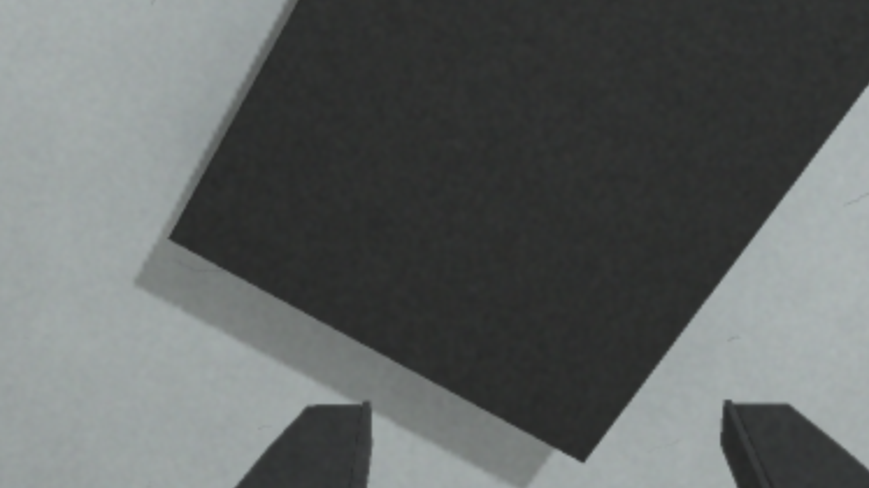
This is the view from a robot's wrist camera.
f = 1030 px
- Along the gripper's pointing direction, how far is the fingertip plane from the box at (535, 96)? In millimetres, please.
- The box at (535, 96): 138 millimetres.
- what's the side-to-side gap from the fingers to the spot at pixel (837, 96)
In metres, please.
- Close to 0.081 metres to the right.
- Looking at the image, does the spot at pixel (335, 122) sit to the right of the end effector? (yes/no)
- No
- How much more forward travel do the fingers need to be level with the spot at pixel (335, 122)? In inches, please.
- It's 5.5 inches.
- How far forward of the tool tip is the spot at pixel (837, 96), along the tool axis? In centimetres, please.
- Approximately 13.5 centimetres.
